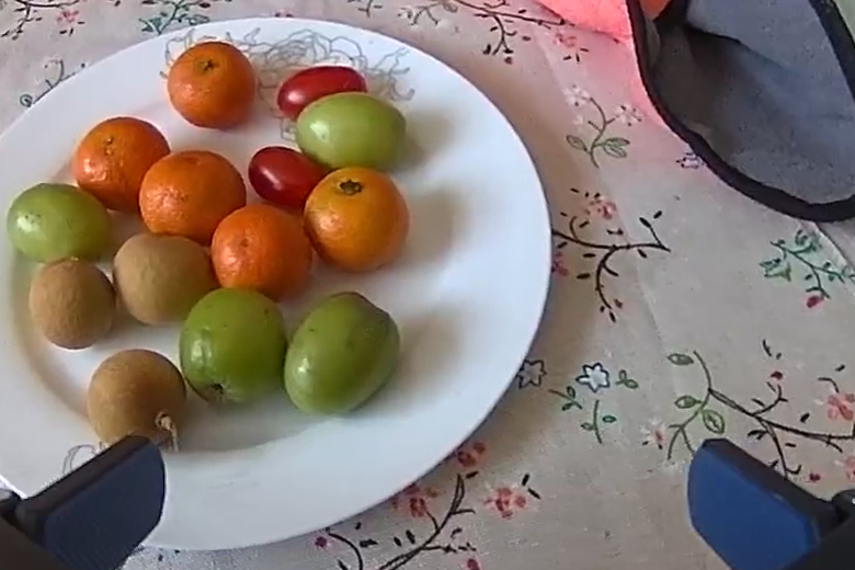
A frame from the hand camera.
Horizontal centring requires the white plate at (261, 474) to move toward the right.
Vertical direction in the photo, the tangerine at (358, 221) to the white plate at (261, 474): down.
